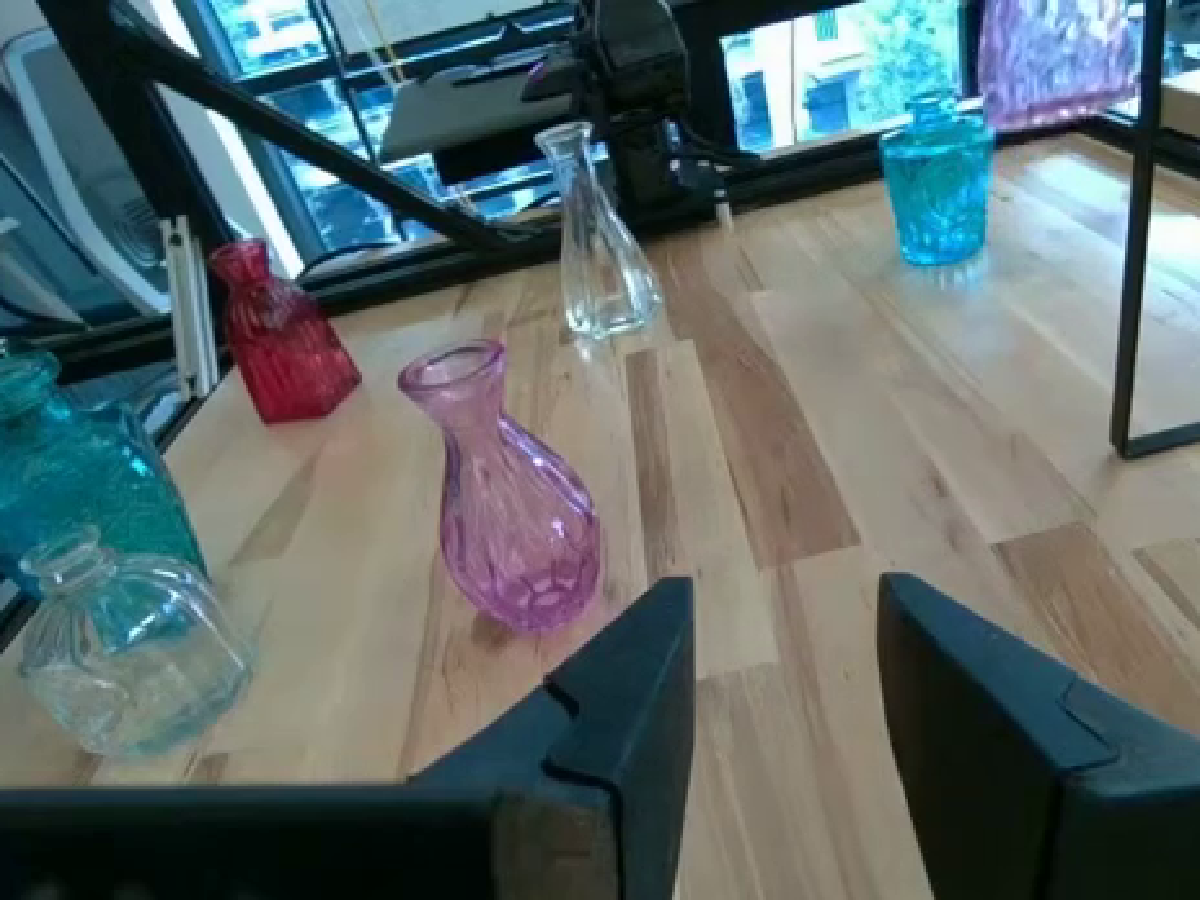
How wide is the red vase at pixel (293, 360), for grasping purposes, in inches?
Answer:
around 2.3 inches
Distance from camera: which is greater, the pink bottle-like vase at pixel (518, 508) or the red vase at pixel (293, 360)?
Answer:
the red vase
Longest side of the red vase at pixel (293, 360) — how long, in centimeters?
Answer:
around 11.7 centimeters
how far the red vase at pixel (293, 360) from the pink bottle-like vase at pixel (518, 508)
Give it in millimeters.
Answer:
around 320 millimeters
